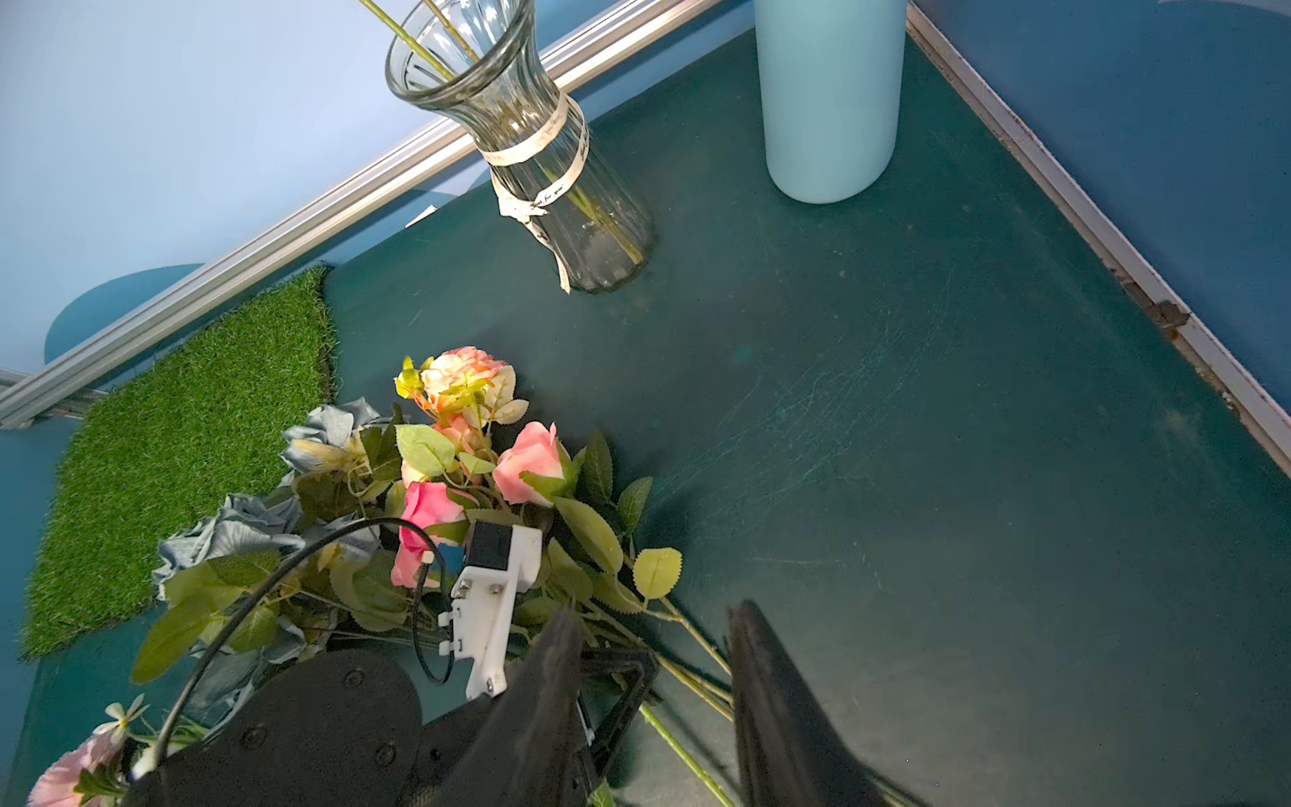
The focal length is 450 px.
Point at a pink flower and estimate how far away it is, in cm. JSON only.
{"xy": [535, 455], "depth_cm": 35.2}
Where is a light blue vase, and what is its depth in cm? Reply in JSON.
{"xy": [831, 46], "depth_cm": 26.6}
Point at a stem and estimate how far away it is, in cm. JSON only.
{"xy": [688, 758], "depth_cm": 28.5}
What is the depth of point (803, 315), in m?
0.359
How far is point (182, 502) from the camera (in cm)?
54.0
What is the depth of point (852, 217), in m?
0.371
